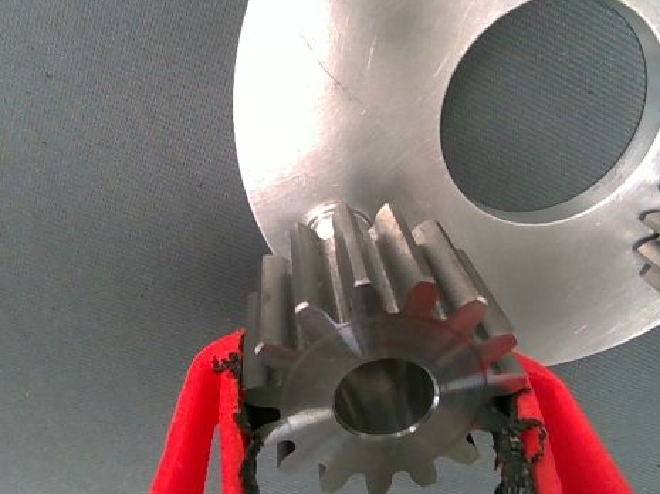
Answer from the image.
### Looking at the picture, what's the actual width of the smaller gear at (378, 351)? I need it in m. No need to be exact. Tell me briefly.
Around 0.04 meters, I'd say.

